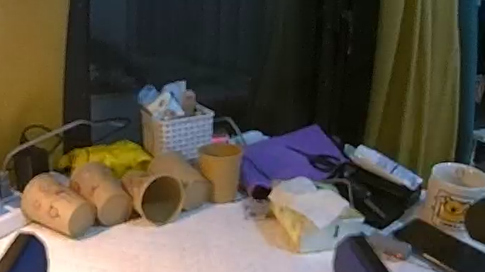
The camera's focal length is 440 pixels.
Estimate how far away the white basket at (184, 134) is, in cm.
75.4
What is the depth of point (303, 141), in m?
0.807
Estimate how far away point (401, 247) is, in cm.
49.9
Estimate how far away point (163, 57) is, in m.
0.927
